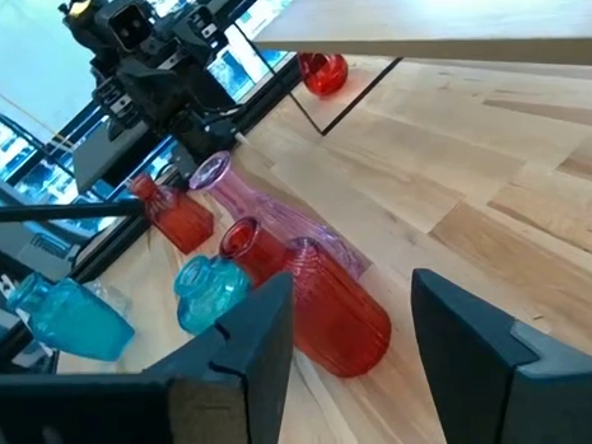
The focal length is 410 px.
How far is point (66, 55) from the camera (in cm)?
261.7
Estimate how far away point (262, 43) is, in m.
0.43
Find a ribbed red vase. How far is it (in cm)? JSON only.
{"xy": [251, 247], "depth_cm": 22.5}
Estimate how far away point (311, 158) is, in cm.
51.7
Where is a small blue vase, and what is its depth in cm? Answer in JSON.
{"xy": [79, 326], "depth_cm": 45.5}
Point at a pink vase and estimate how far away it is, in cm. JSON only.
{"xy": [246, 202], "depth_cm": 27.2}
